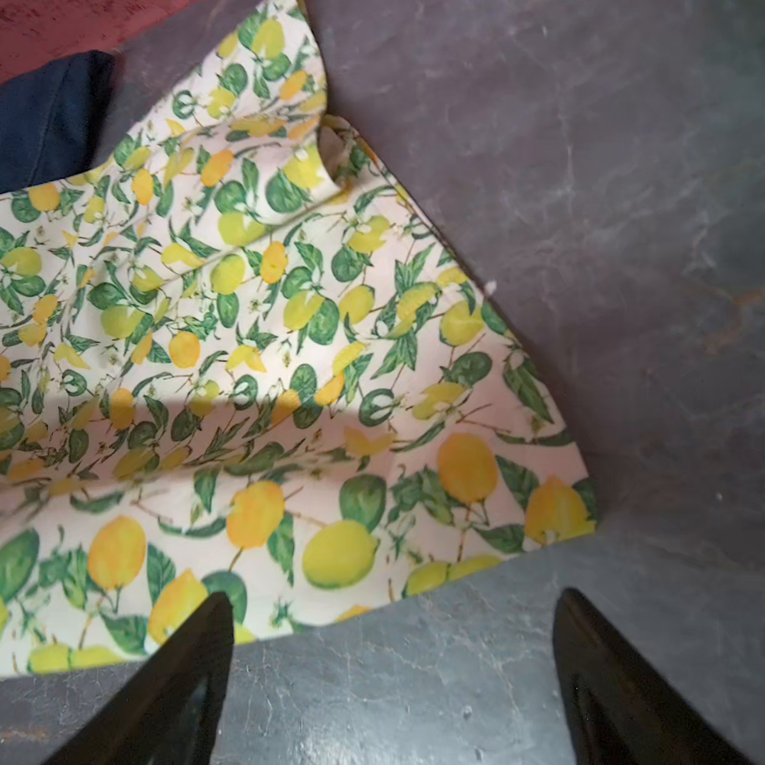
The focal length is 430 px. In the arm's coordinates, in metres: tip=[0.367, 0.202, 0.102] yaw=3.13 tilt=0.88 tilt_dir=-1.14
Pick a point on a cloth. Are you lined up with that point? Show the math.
Cloth: at (252, 410)
Going straight down, the gripper lands at: (457, 584)
Error right in the picture ≈ -0.118 m
Error up in the picture ≈ 0.072 m
Picture right, in the arm's axes = (cos(yaw), sin(yaw)) = (cos(3.13), sin(3.13)) = (-1.000, 0.012)
Picture up, in the arm's axes = (-sin(yaw), cos(yaw)) = (-0.012, -1.000)
Move = error right * picture right + error up * picture up = -0.118 * (-1.000, 0.012) + 0.072 * (-0.012, -1.000) = (0.117, -0.073) m
Goal = tip + move = (0.367, 0.202) + (0.117, -0.073) = (0.484, 0.129) m
Distance to move = sqrt(0.117^2 + (-0.073)^2) = 0.138 m
Lined up (within 0.02 m)? 0.138 >= 0.02, so no
